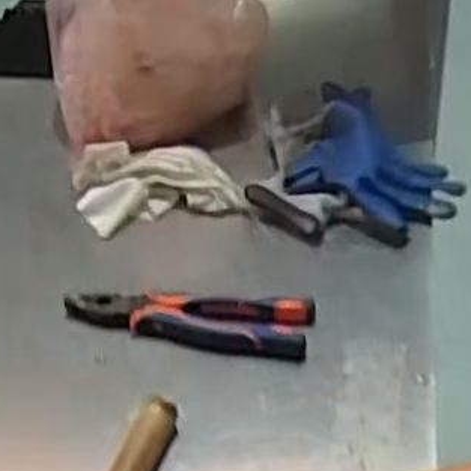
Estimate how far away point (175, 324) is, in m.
0.801
